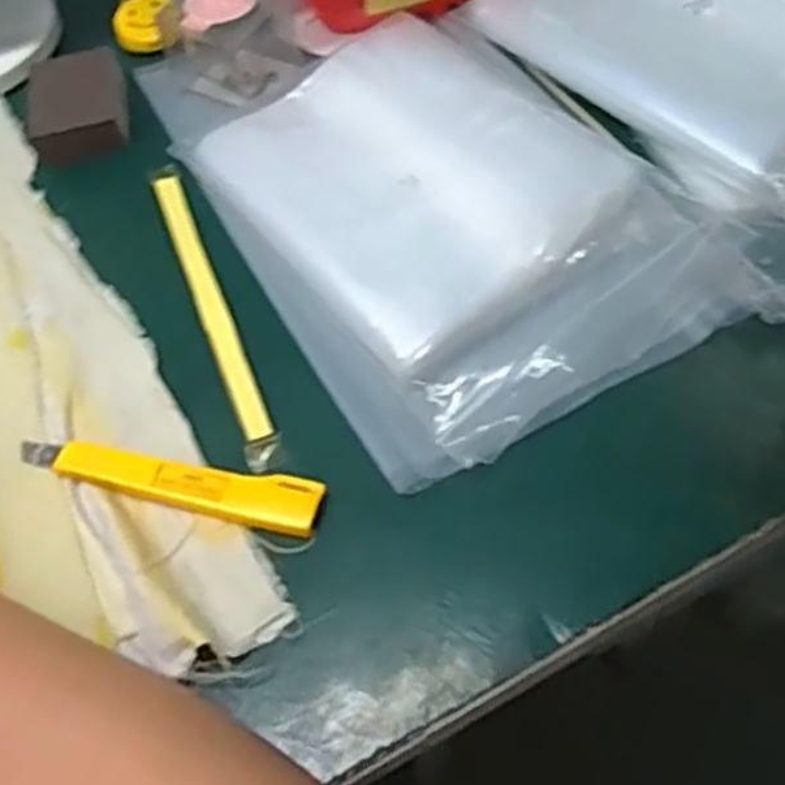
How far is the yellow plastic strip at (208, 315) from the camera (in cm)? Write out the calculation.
Opposite edges: (161, 172), (268, 455)
Actual span across the line of sight ≈ 14.6 cm
Apparent span = √((268 - 161)² + (455 - 172)²) = 303 px
Focal length ≈ 920 px
Distance = focal length · actual span / apparent span = 920 · 14.6 / 303 = 44.3 cm
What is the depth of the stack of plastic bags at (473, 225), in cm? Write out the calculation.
Opposite edges: (355, 38), (583, 404)
Actual span across the line of sight ≈ 21.1 cm
Apparent span = √((583 - 355)² + (404 - 38)²) = 431 px
Distance = focal length · actual span / apparent span = 920 · 21.1 / 431 = 45.0 cm
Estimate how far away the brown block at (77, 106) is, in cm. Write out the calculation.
Opposite edges: (78, 51), (78, 161)
Actual span across the line of sight ≈ 6.3 cm
Apparent span = 161 - 51 = 110 px
Distance = focal length · actual span / apparent span = 920 · 6.3 / 110 = 52.7 cm
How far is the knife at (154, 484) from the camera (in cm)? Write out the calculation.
Opposite edges: (20, 452), (322, 514)
Actual span across the line of sight ≈ 12.6 cm
Apparent span = √((322 - 20)² + (514 - 452)²) = 308 px
Distance = focal length · actual span / apparent span = 920 · 12.6 / 308 = 37.6 cm
